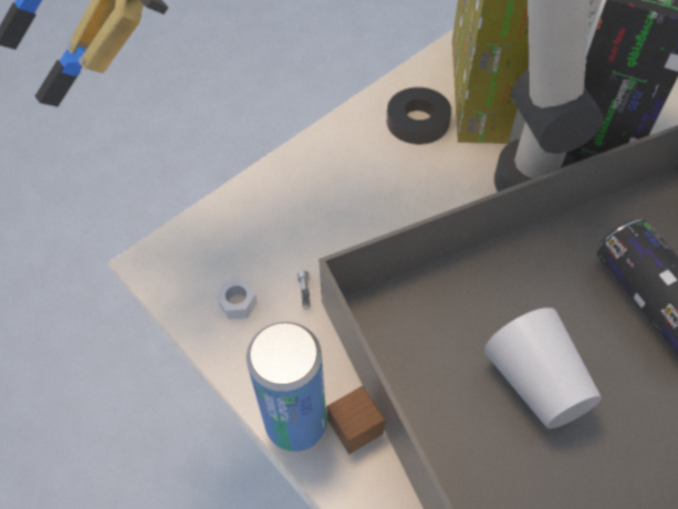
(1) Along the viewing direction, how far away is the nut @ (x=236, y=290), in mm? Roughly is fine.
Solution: ~661mm
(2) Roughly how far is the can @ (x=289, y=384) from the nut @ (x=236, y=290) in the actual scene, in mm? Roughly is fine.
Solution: ~205mm
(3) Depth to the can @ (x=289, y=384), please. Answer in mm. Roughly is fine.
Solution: ~474mm
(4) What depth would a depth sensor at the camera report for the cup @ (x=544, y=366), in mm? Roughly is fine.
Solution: ~556mm
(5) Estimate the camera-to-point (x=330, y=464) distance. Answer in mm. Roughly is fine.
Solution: ~578mm
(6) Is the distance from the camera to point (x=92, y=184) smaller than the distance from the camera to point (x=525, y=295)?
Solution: no
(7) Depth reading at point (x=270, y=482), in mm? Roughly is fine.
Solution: ~1165mm
